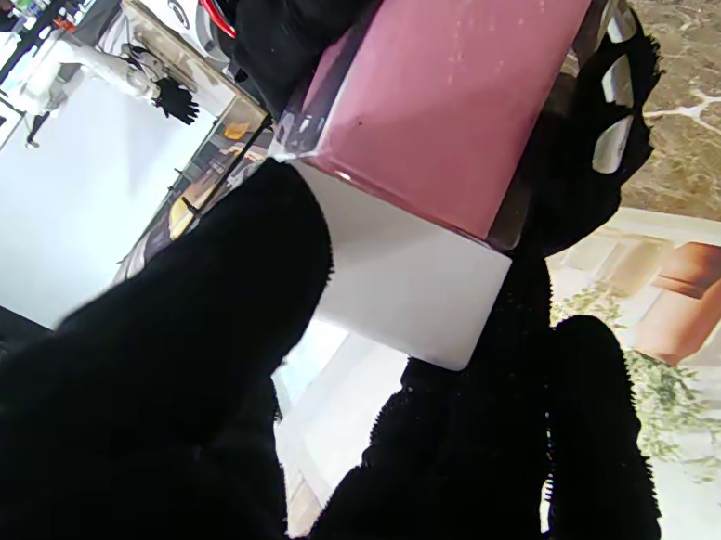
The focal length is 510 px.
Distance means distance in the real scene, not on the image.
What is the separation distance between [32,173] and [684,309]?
137.73 inches

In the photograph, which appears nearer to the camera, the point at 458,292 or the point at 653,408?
the point at 458,292

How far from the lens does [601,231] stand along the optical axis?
2.596ft

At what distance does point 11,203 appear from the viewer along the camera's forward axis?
3.091m

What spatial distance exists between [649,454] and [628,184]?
0.301m

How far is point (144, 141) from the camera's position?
312.0 cm

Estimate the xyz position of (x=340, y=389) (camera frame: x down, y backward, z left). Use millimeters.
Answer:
(255, -1077, 44)

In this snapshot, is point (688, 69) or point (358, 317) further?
point (688, 69)

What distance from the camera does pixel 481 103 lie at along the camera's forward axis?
10.9 centimetres

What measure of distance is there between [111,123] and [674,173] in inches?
126.26

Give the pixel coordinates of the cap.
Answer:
(412, 289)

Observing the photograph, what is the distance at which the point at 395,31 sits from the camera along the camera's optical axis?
0.341 ft

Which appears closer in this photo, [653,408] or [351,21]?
[351,21]

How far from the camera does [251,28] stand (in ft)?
0.443

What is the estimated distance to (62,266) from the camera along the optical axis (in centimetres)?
333.8

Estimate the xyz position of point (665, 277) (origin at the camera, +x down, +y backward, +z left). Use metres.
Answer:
(0.011, -0.676, -0.388)

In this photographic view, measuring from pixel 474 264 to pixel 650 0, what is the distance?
349 mm

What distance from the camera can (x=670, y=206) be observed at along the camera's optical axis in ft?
1.932
